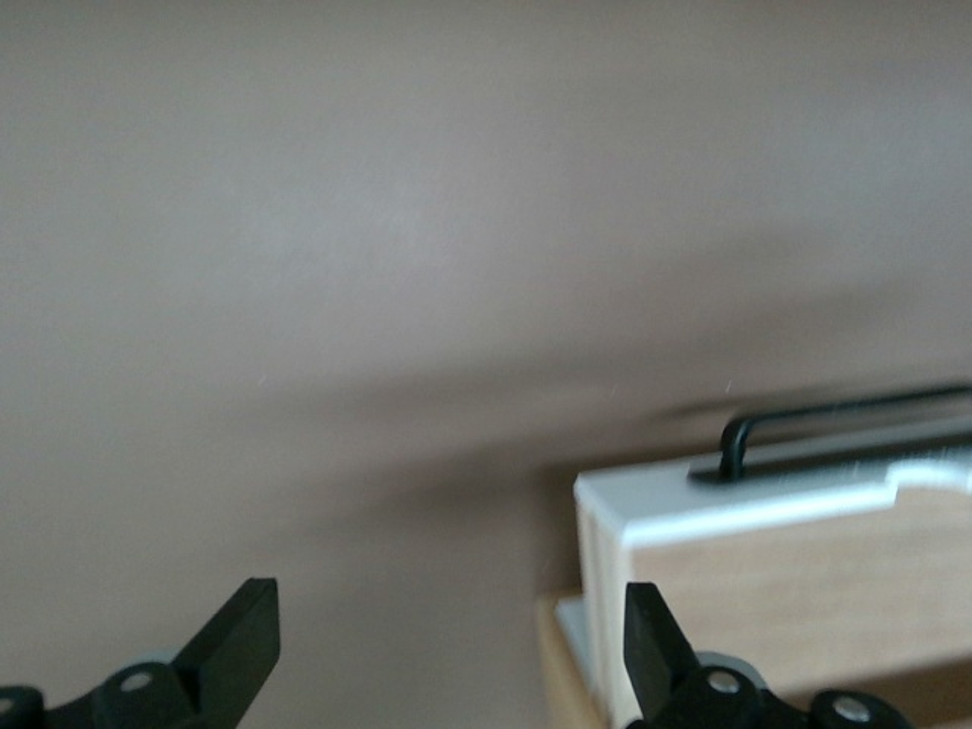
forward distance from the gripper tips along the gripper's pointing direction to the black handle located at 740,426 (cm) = 16.1
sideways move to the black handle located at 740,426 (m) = right: 0.148
